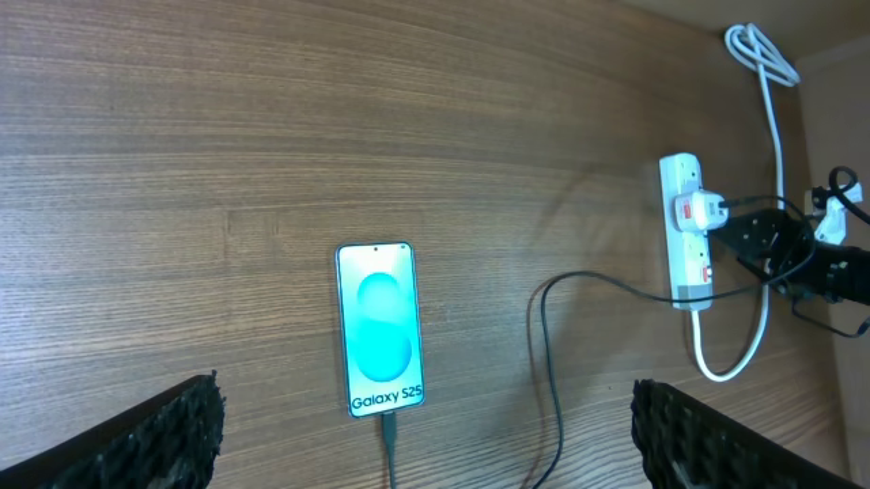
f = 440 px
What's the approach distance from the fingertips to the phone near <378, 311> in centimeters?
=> 24.8 cm
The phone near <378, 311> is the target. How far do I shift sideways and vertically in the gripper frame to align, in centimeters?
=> 5.0 cm left, 14.8 cm down
